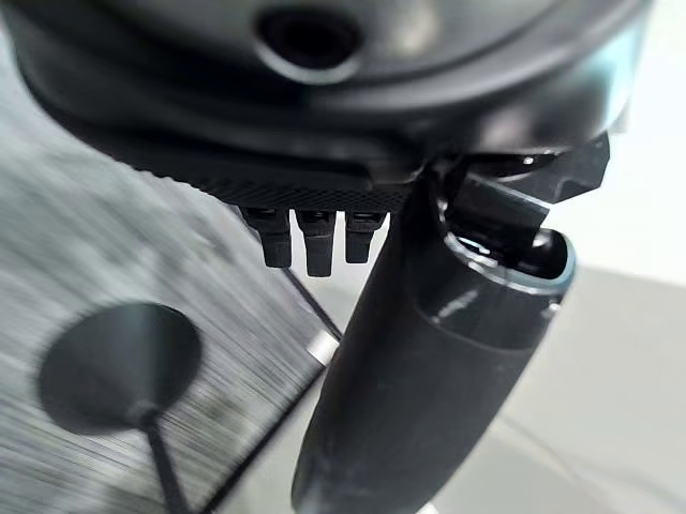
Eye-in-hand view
### Could you work out the distance between the point at (280, 350) and the point at (472, 232), in cm?
Around 74.5 centimetres, point to point.

### Compute the norm of the vector from the point at (244, 152) to the point at (505, 337). (in cm)
It's about 6.1 centimetres.

### What distance is the point at (244, 152) from the camera at, in cm?
About 6.4 centimetres.

